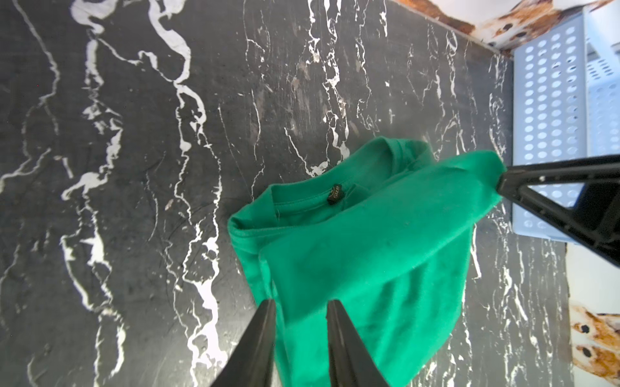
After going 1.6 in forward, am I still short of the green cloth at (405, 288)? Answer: Yes
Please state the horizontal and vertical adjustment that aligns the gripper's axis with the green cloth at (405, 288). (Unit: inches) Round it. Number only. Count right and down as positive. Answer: [4, 3]
